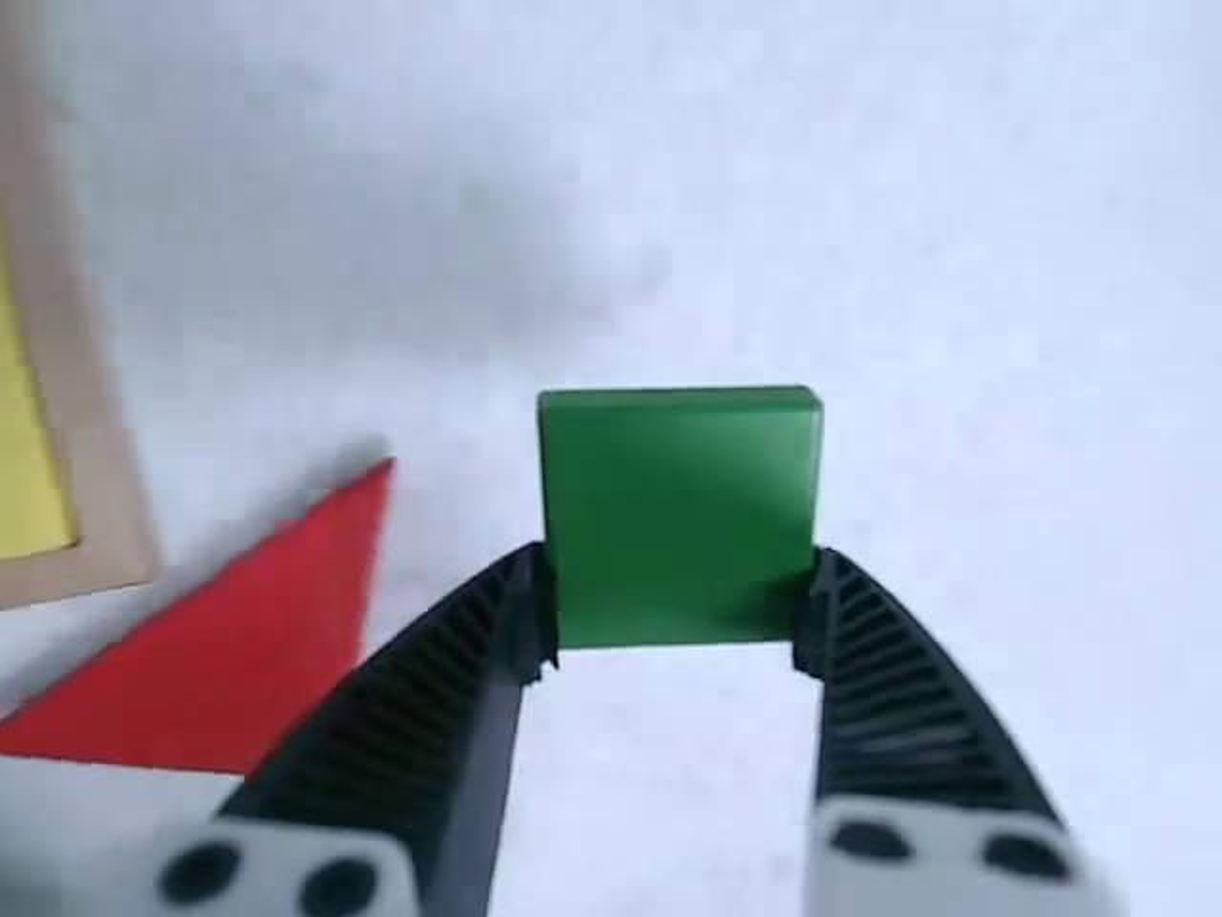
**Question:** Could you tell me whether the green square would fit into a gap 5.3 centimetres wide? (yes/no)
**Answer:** Yes

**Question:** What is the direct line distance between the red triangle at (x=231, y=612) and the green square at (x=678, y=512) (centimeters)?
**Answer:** About 9.3 centimetres

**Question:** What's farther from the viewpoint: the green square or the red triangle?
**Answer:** The red triangle

